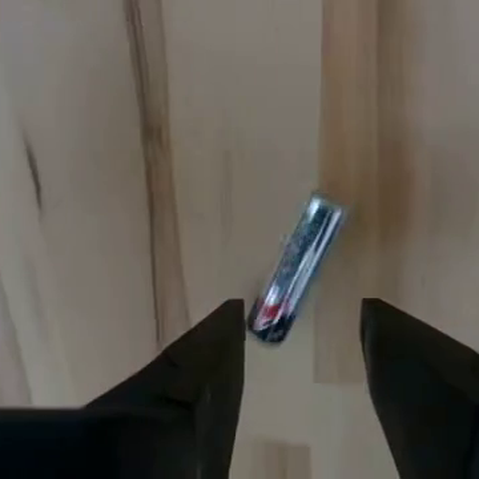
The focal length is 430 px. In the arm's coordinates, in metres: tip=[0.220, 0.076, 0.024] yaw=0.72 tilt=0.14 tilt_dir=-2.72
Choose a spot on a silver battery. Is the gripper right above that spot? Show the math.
Silver battery: at (294, 268)
Where the gripper would land: (303, 281)
Error right in the image ≈ -0.003 m
Error up in the image ≈ 0.004 m
Image right, in the arm's axes = (cos(yaw), sin(yaw)) = (cos(0.72), sin(0.72)) = (0.752, 0.659)
Image up, in the arm's axes = (-sin(yaw), cos(yaw)) = (-0.659, 0.752)
Move = error right · image right + error up · image up = -0.003 · (0.752, 0.659) + 0.004 · (-0.659, 0.752) = (-0.005, 0.001) m
Goal = tip + move = (0.220, 0.076) + (-0.005, 0.001) = (0.215, 0.077) m
Distance to move = √((-0.005)² + 0.001²) = 0.005 m
Lined up (within 0.02 m)? 0.005 < 0.02, so yes
